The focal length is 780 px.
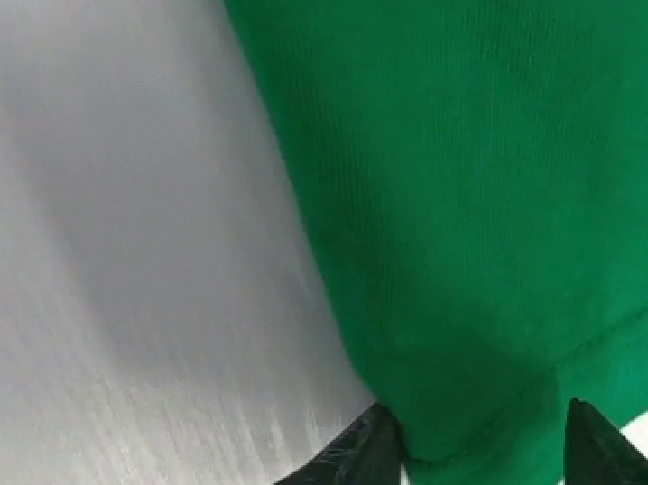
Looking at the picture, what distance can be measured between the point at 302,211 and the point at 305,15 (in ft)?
0.097

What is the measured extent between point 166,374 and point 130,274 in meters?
0.019

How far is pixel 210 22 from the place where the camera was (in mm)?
109

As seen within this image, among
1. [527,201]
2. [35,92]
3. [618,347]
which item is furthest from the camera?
[618,347]

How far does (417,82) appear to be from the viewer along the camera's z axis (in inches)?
4.54

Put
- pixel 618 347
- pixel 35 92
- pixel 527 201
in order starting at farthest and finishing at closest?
1. pixel 618 347
2. pixel 527 201
3. pixel 35 92

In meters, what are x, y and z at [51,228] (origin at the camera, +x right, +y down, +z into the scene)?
(-0.036, -0.001, 0.117)

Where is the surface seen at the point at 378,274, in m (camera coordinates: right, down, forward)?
(0.009, 0.005, 0.127)

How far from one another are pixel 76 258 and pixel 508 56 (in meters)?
0.069

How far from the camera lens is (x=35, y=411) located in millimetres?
130

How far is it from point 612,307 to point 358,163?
0.207 ft

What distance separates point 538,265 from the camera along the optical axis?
13.5 cm

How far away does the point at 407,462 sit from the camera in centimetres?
14.7

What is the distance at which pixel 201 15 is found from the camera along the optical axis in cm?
10.9

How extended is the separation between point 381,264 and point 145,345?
0.039 meters

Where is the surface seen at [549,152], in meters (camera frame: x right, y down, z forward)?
(0.037, -0.015, 0.126)

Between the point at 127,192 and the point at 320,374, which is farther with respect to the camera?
the point at 320,374

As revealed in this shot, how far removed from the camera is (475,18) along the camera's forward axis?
4.47 inches

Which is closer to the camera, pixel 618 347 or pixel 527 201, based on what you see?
pixel 527 201

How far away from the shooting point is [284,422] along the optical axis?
0.143 metres

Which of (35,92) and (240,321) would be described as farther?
(240,321)

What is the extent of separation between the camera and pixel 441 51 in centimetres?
11.4

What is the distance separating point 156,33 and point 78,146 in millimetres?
18
